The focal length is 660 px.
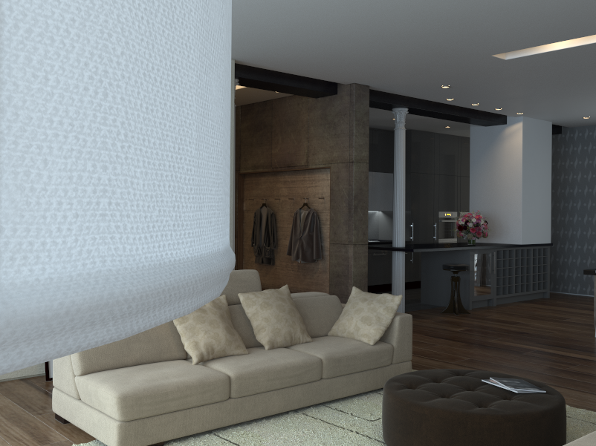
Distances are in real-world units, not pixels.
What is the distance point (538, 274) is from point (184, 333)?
827 centimetres

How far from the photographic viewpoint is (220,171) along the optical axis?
0.25 meters

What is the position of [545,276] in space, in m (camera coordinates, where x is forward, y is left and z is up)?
(11.25, -4.22, -0.91)

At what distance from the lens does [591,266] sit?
11558mm

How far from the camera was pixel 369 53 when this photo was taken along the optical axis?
21.4ft

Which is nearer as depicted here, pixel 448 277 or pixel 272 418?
pixel 272 418

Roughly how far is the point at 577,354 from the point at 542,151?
16.8ft

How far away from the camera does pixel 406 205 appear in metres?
12.4

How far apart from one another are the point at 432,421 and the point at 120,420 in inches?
67.8

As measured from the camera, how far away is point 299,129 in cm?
877

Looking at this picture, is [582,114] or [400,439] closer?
[400,439]

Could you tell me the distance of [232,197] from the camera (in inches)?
270

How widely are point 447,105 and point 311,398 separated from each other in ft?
20.5

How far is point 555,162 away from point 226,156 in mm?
12736

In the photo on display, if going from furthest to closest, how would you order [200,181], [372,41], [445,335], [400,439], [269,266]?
[269,266], [445,335], [372,41], [400,439], [200,181]

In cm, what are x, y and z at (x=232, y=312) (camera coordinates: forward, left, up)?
(494, 49, -67)

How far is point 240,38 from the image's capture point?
236 inches

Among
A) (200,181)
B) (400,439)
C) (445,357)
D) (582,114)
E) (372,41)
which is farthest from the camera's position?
(582,114)

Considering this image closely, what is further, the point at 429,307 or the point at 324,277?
the point at 429,307

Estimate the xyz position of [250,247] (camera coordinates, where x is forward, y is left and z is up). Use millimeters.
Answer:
(9757, 699, -362)

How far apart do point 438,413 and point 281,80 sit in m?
4.98

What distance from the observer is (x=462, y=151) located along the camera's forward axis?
13310 mm

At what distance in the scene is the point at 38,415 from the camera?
14.7ft
